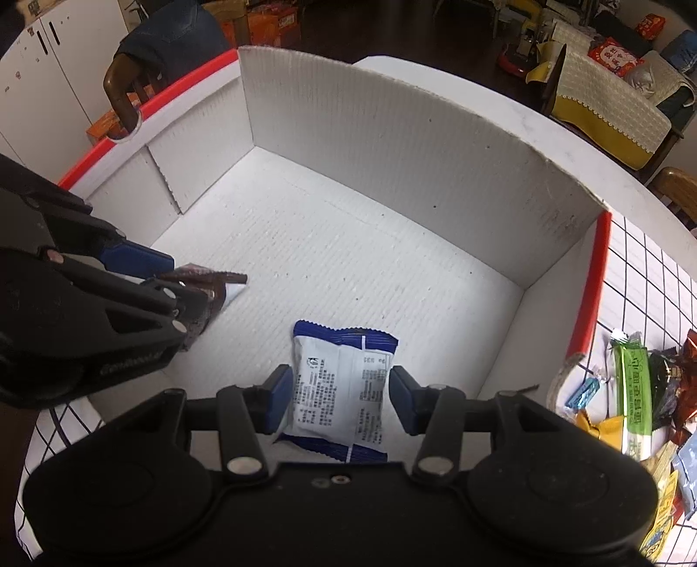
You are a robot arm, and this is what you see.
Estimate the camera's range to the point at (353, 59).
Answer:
~162.6 cm
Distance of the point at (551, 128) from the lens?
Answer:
~32.1 cm
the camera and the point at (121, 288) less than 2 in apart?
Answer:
nope
